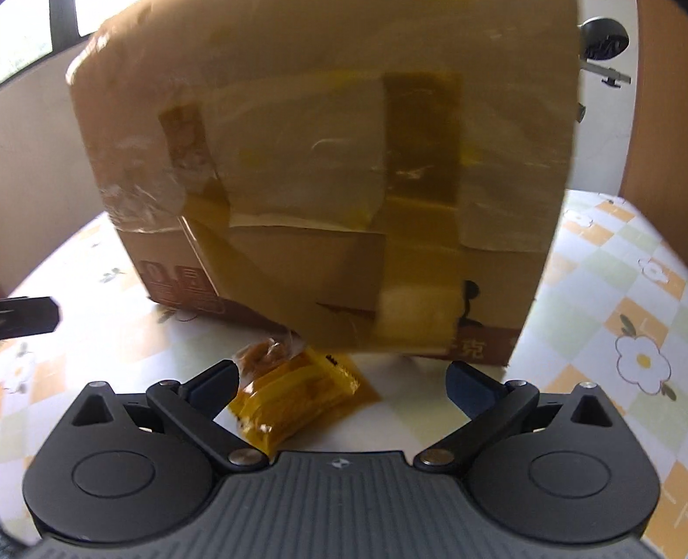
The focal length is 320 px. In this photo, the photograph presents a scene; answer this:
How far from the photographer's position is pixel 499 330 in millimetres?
158

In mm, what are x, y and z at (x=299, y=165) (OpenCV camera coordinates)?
(-19, -48, 130)

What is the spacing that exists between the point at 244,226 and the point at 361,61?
0.099 m

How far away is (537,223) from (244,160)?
13.0 cm

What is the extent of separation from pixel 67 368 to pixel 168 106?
242 millimetres

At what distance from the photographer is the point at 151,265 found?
8.67 inches

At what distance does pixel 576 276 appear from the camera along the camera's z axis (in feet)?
0.766

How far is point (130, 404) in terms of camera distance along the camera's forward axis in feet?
0.237

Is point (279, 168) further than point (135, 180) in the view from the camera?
No

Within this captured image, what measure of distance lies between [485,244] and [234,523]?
0.130 metres

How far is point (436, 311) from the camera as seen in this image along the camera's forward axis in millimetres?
102

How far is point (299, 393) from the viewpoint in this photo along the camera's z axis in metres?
0.169

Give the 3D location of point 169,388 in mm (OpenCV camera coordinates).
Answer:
(-52, 32, 84)

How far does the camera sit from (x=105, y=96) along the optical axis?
0.130m

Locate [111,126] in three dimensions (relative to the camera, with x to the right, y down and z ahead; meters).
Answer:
(-0.140, -0.093, 0.143)

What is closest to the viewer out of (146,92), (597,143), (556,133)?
(556,133)

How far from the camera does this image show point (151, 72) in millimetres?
114

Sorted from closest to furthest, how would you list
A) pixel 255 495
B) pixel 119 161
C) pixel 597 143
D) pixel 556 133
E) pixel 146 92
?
pixel 255 495, pixel 556 133, pixel 146 92, pixel 119 161, pixel 597 143

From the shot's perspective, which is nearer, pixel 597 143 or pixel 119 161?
pixel 119 161

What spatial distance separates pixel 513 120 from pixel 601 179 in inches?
42.27

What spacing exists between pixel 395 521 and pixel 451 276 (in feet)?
0.270

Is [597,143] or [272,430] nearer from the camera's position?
[272,430]

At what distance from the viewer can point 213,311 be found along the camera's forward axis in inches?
8.98
